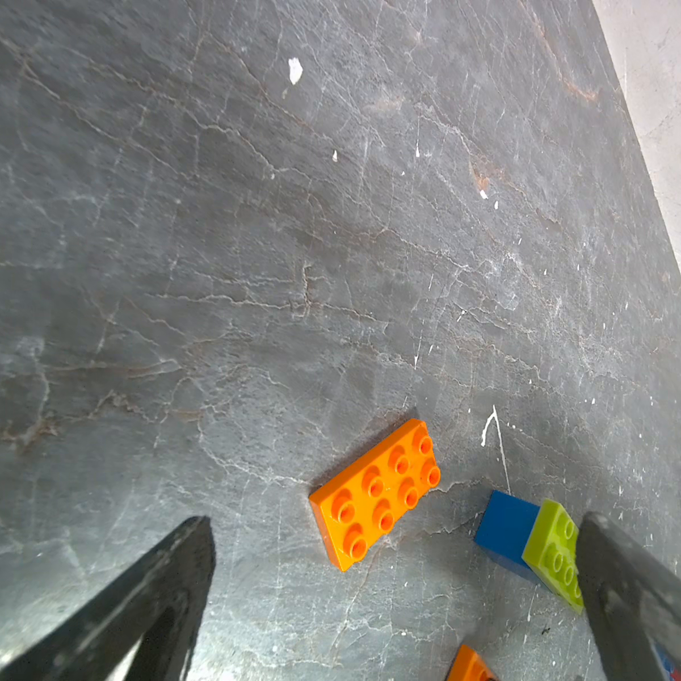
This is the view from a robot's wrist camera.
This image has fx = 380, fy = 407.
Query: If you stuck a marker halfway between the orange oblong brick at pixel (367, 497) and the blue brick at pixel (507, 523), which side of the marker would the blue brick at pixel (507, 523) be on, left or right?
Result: right
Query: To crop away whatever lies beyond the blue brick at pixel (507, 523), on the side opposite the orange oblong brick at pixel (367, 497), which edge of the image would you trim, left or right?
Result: right
